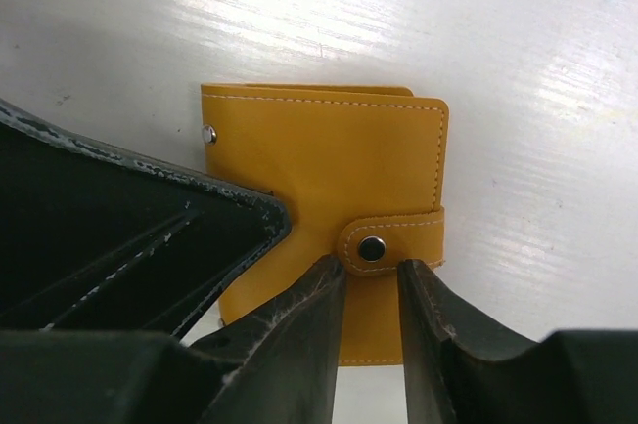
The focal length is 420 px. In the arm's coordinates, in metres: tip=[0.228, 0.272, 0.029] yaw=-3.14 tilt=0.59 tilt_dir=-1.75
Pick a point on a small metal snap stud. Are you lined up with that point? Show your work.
Small metal snap stud: at (371, 247)
Where the gripper would land: (369, 261)
Offset right in the image: about 0.001 m
Offset up in the image: about 0.006 m
Image right, in the arm's axes = (cos(yaw), sin(yaw)) = (cos(-3.14), sin(-3.14)) = (-1.000, -0.002)
Image up, in the arm's axes = (-sin(yaw), cos(yaw)) = (0.002, -1.000)
Move = offset right * image right + offset up * image up = 0.001 * (-1.000, -0.002) + 0.006 * (0.002, -1.000) = (-0.001, -0.006) m
Goal = tip + move = (0.228, 0.272) + (-0.001, -0.006) = (0.227, 0.266) m
Length of the move = sqrt((-0.001)^2 + (-0.006)^2) = 0.006 m
Lined up (within 0.02 m)? 0.006 < 0.02, so yes
